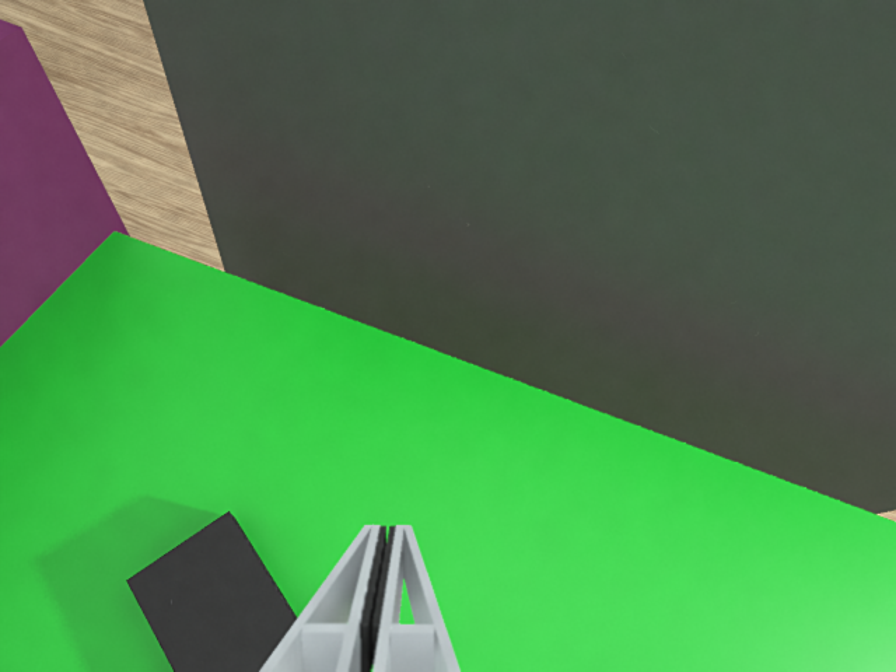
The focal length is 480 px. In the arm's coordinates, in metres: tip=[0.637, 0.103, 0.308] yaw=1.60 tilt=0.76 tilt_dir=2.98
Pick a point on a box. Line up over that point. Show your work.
Box: pixel (213, 602)
Where the gripper would land if lowered vertically: (350, 599)
Error right in the picture ≈ -0.078 m
Error up in the picture ≈ -0.004 m
Picture right, in the arm's axes = (cos(yaw), sin(yaw)) = (cos(1.60), sin(1.60)) = (-0.029, 1.000)
Picture up, in the arm's axes = (-sin(yaw), cos(yaw)) = (-1.000, -0.029)
Move = error right · picture right + error up · picture up = -0.078 · (-0.029, 1.000) + (-0.004) · (-1.000, -0.029) = (0.006, -0.078) m
Goal = tip + move = (0.637, 0.103) + (0.006, -0.078) = (0.643, 0.025) m
Distance to move = √(0.006² + (-0.078)²) = 0.078 m
Lined up to begin with (within 0.02 m)? 0.078 ≥ 0.02, so no
